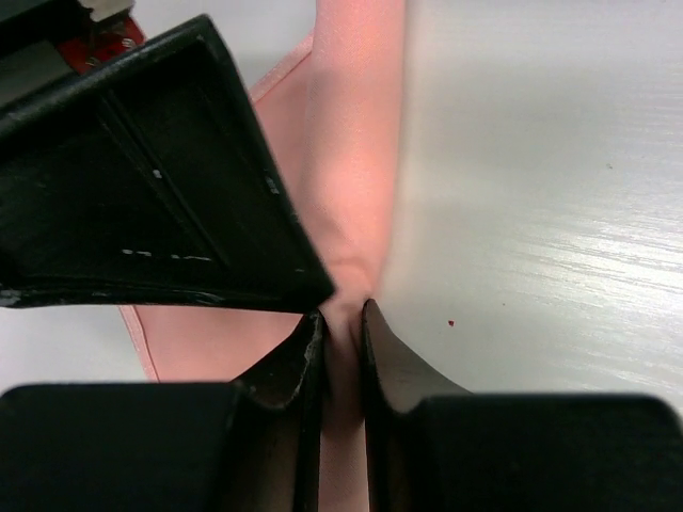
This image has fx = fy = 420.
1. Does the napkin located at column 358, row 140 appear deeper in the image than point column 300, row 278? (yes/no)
Yes
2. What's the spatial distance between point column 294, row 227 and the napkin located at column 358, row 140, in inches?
2.3
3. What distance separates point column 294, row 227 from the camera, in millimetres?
111
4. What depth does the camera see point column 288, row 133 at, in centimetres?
18.2
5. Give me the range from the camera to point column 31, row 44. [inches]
3.8
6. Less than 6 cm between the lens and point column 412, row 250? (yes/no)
No
